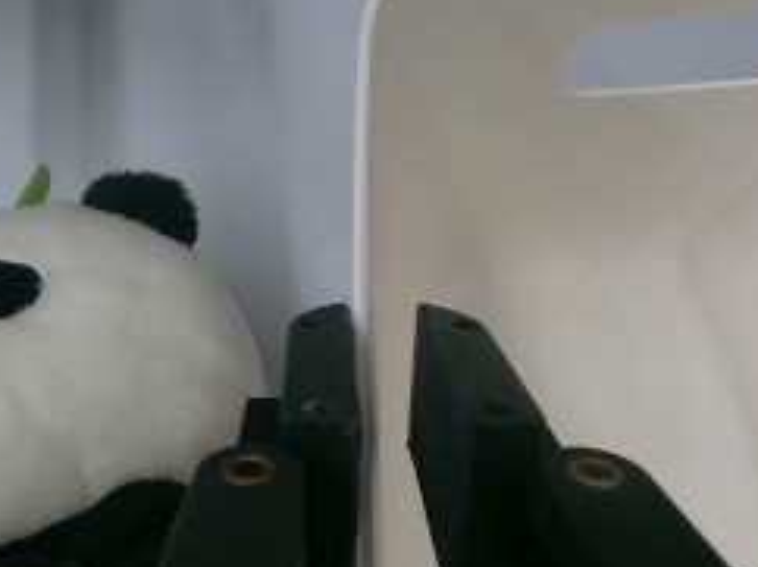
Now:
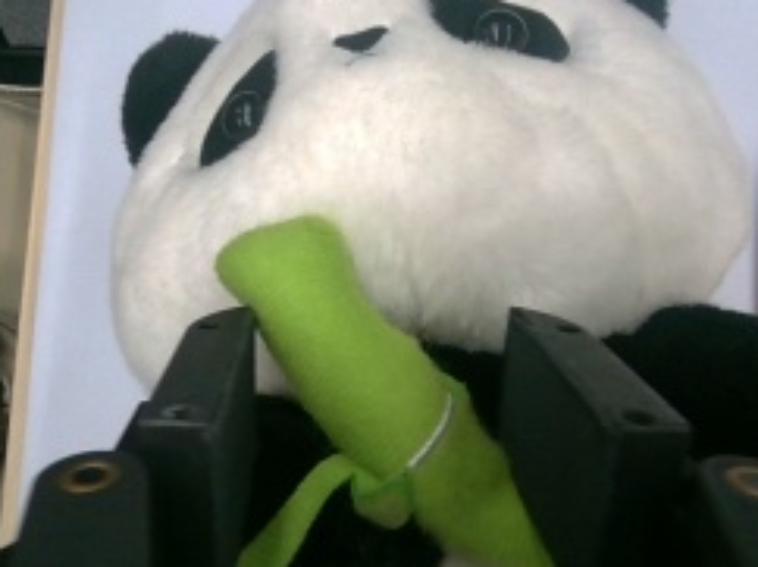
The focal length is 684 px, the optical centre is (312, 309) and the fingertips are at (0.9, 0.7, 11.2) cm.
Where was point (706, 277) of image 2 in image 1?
[158, 451]
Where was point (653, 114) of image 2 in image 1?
[71, 345]
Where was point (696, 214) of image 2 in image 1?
[119, 414]
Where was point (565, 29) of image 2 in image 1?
[42, 279]
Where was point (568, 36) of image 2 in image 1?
[42, 285]
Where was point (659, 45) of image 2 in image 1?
[127, 272]
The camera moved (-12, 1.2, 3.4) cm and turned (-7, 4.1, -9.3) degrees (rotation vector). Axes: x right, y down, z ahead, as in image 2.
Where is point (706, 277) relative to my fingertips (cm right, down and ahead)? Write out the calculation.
Same point in image 1: (158, 451)
Lens distortion: small
Without the rotation = (158, 451) rotated by (7, -4.1, 9.3) degrees = (94, 337)
Parallax in x = 94 - 706 = -612 px
Pixels from centre = 94 - 312 = -218 px
Depth = (focal length * move right - pixels from centre * move ahead) / parallax = (684 * (-12) - (-218) * 3.4) / (-612) = (-8208 - (-741.2)) / (-612) = -7466.8 / (-612) = 12.2 cm
Right of the camera = (x - centre x) * depth / focal length = (706 - 312) * 12.2 / 684 = 7.0 cm
Down from the camera = (y - centre y) * depth / focal length = (277 - 309) * 12.2 / 684 = -0.6 cm
Offset = (right, down, depth) - fingertips = (7.0, -0.6, 12.2) - (0.9, 0.7, 11.2) = (6.1, -1.3, 1.0) cm
Between the fingers? no
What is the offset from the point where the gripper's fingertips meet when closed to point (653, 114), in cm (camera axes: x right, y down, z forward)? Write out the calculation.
Same point in image 1: (71, 345)
Lens distortion: small
Without the rotation = (71, 345) rotated by (7, -4.1, 9.3) degrees = (17, 217)
Parallax in x = 17 - 653 = -636 px
Pixels from centre = 17 - 312 = -295 px
Depth = (focal length * move right - pixels from centre * move ahead) / parallax = (684 * (-12) - (-295) * 3.4) / (-636) = (-8208 - (-1003)) / (-636) = -7205 / (-636) = 11.3 cm
Right of the camera = (x - centre x) * depth / focal length = (653 - 312) * 11.3 / 684 = 5.6 cm
Down from the camera = (y - centre y) * depth / focal length = (114 - 309) * 11.3 / 684 = -3.2 cm
Offset = (right, down, depth) - fingertips = (5.6, -3.2, 11.3) - (0.9, 0.7, 11.2) = (4.7, -3.9, 0.1) cm
Between the fingers? no
